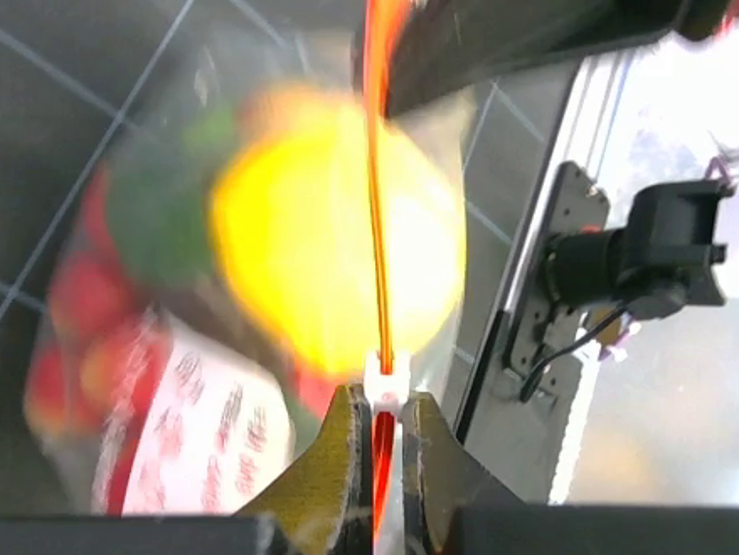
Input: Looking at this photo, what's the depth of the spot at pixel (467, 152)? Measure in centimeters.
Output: 50.6 cm
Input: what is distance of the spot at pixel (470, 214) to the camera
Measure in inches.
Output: 19.7 in
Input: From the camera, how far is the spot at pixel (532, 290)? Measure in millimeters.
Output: 517 mm
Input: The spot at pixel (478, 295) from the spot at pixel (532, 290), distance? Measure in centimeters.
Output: 5.0 cm
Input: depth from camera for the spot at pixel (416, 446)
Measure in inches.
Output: 4.1 in
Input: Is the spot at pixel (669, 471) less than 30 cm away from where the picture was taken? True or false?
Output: false
